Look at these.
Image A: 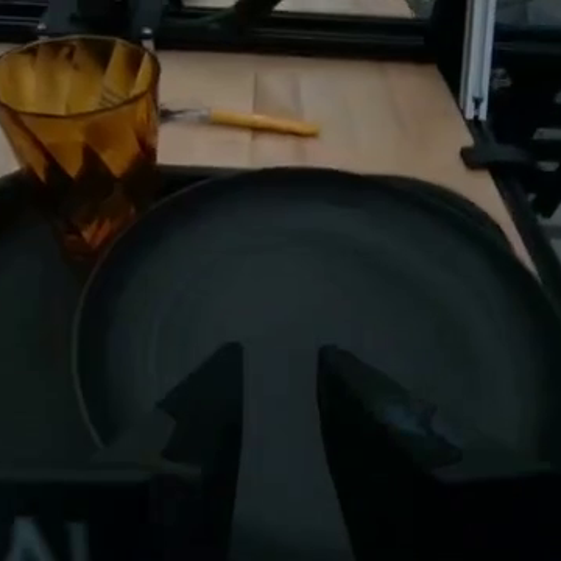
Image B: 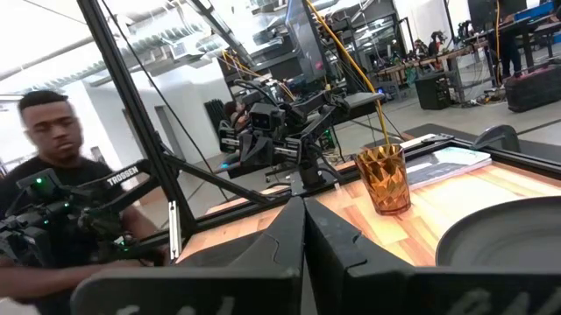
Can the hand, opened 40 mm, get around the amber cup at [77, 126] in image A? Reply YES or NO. NO.
